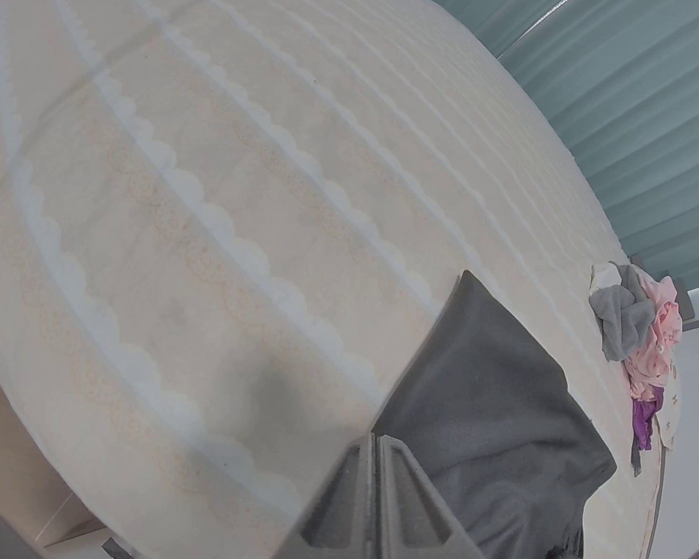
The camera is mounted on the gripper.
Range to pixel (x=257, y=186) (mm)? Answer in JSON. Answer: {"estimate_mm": 160}
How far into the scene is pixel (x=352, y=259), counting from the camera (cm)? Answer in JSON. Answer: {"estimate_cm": 17.2}
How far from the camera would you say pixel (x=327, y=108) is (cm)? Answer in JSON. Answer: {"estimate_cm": 21.5}
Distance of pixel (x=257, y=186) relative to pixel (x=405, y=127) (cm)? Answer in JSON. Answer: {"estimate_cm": 18.0}
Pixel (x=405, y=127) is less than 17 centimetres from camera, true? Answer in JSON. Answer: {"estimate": false}
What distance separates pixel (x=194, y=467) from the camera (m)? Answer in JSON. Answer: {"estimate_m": 0.095}
